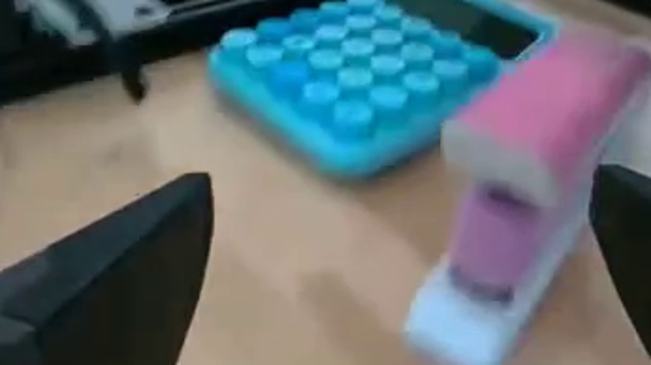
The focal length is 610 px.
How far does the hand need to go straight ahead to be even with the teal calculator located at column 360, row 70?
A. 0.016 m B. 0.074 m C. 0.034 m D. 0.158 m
D.
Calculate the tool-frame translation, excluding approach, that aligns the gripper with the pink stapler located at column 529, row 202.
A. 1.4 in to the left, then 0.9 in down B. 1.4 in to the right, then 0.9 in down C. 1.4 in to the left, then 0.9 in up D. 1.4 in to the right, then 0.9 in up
B.
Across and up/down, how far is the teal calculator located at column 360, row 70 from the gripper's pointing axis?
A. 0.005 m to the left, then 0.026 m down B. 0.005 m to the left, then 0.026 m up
A.
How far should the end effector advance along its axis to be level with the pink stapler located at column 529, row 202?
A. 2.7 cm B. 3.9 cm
B.
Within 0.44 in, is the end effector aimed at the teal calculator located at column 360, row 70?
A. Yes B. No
B.
